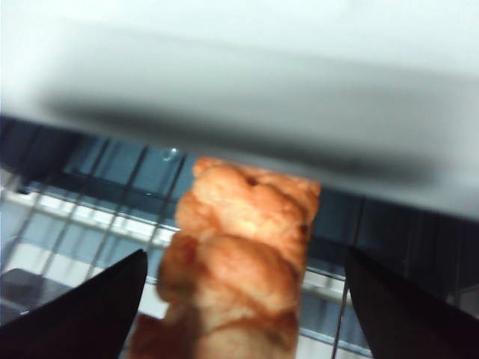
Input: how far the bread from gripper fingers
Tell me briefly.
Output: The separation between the fingertips and the bread measures 0.6 inches.
